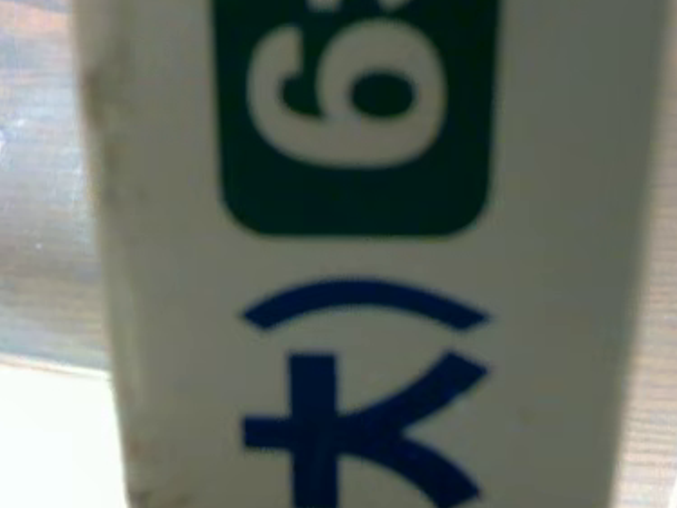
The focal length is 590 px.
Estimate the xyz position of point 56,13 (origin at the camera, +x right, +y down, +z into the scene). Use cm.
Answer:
(-9.7, -8.3, 20.2)

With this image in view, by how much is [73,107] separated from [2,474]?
146 millimetres

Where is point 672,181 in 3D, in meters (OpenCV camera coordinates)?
(0.114, -0.025, 0.194)

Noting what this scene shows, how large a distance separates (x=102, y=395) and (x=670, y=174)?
0.220 m

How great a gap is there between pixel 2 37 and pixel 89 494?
173 millimetres

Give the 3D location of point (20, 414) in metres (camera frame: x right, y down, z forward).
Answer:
(-0.122, 0.062, 0.230)

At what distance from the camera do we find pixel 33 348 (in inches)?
8.84

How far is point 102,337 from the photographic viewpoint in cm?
22.1

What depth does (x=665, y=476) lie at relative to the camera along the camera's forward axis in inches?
8.35

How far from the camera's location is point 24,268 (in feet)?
0.719

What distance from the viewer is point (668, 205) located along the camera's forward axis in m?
0.195

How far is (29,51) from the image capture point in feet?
0.671

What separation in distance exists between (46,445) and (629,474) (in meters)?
0.221

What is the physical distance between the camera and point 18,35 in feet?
0.669

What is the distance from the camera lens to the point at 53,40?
20.4 centimetres

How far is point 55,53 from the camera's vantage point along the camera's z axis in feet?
0.670

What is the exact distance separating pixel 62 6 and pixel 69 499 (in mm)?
185

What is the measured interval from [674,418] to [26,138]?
9.97 inches
